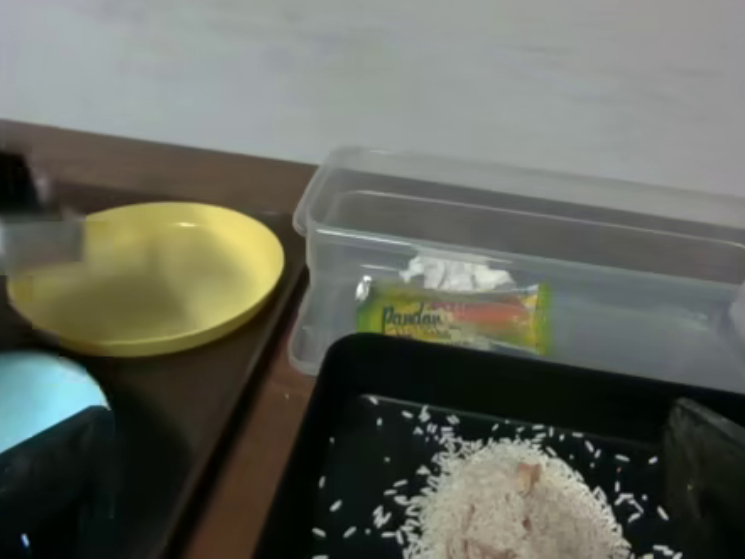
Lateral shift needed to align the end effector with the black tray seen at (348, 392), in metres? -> left 0.018
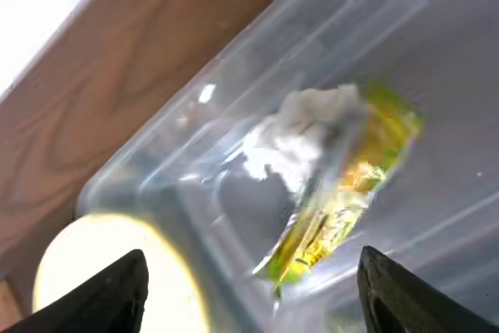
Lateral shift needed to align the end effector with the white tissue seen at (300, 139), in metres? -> right 0.030
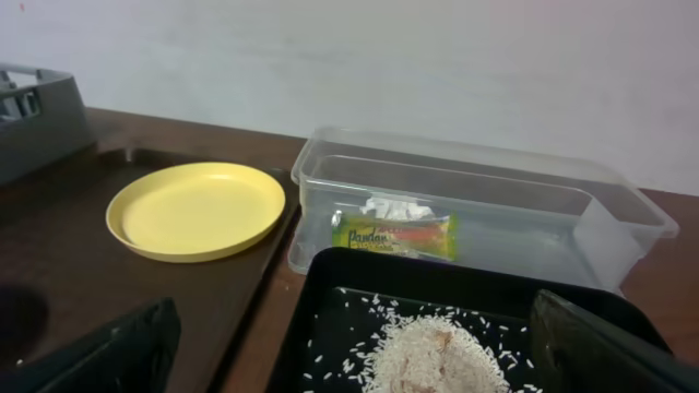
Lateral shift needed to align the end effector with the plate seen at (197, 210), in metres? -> left 0.172
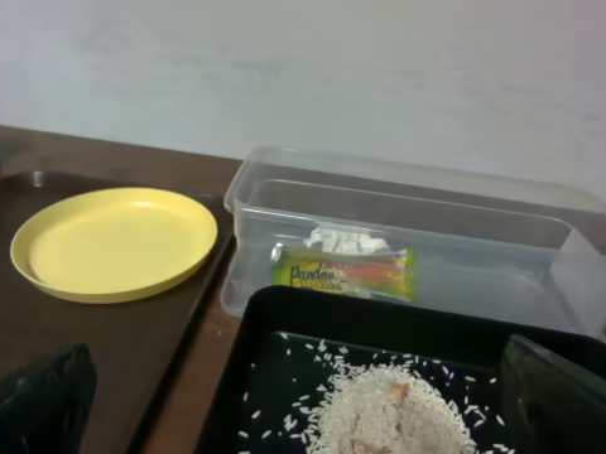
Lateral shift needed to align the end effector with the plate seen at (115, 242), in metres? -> left 0.172
